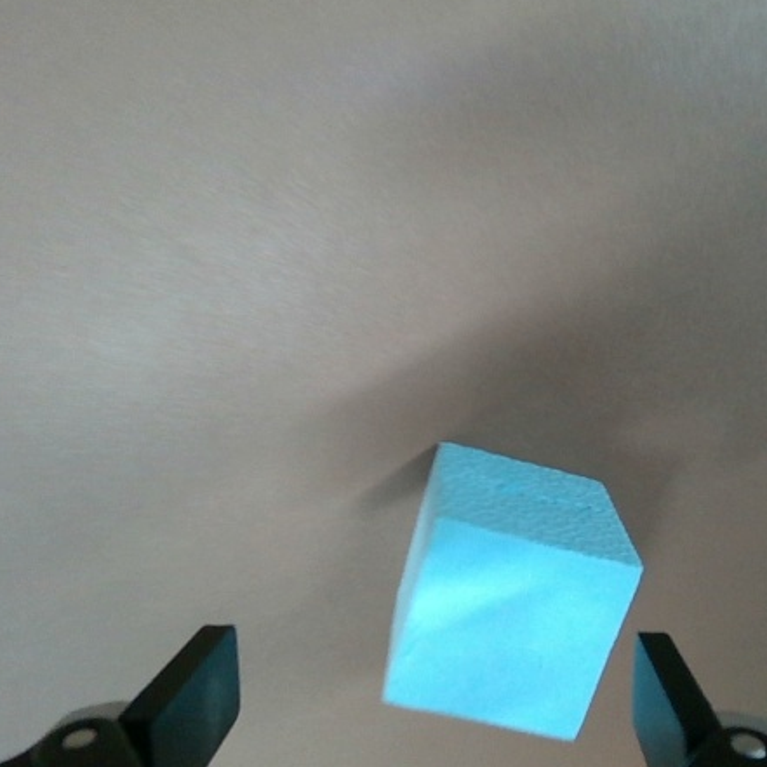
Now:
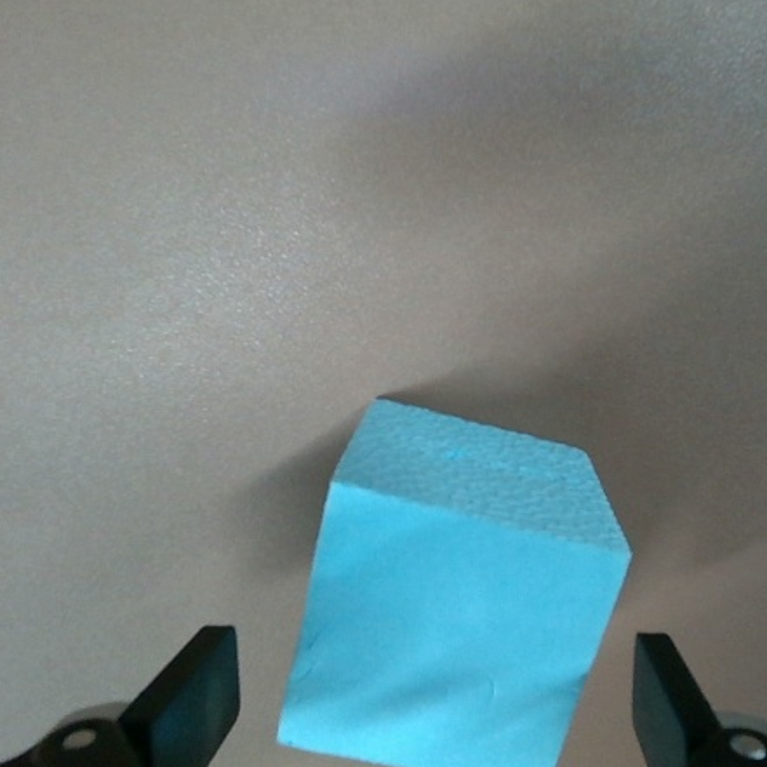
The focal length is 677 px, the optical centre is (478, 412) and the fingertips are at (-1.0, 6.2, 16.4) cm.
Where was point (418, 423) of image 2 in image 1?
[479, 463]
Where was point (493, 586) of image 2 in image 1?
[543, 590]
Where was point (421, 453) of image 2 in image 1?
[487, 490]
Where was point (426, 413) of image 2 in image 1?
[482, 453]
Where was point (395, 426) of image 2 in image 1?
[464, 467]
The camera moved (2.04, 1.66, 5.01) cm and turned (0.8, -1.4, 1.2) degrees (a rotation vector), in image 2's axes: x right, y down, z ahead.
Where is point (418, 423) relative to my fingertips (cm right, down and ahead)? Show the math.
Same point in image 1: (479, 463)
Lens distortion: small
Corrected for the turn = (479, 463) rotated by (-0.8, 1.4, -1.2) degrees = (497, 472)
Disparity in x = 497 - 418 = 79 px
Pixels from centre = 497 - 478 = 19 px
Depth = (focal length * move right - pixels from centre * move ahead) / disparity = (677 * 2.04 - 19 * 5.01) / 79 = (1381.08 - 95.19) / 79 = 1285.89 / 79 = 16.3 cm
Right of the camera = (x - centre x) * depth / focal length = (418 - 478) * 16.3 / 677 = -1.4 cm
Down from the camera = (y - centre y) * depth / focal length = (423 - 412) * 16.3 / 677 = 0.3 cm
Offset = (right, down, depth) - fingertips = (-1.4, 0.3, 16.3) - (-1.0, 6.2, 16.4) = (-0.4, -5.9, -0.1) cm
Between the fingers? no
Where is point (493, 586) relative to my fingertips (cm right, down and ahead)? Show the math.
Same point in image 1: (543, 590)
Lens distortion: small
Corrected for the turn = (543, 590) rotated by (-0.8, 1.4, -1.2) degrees = (564, 599)
Disparity in x = 564 - 493 = 71 px
Pixels from centre = 564 - 478 = 86 px
Depth = (focal length * move right - pixels from centre * move ahead) / disparity = (677 * 2.04 - 86 * 5.01) / 71 = (1381.08 - 430.86) / 71 = 950.22 / 71 = 13.4 cm
Right of the camera = (x - centre x) * depth / focal length = (493 - 478) * 13.4 / 677 = 0.3 cm
Down from the camera = (y - centre y) * depth / focal length = (586 - 412) * 13.4 / 677 = 3.4 cm
Offset = (right, down, depth) - fingertips = (0.3, 3.4, 13.4) - (-1.0, 6.2, 16.4) = (1.3, -2.8, -3.0) cm
Between the fingers? no
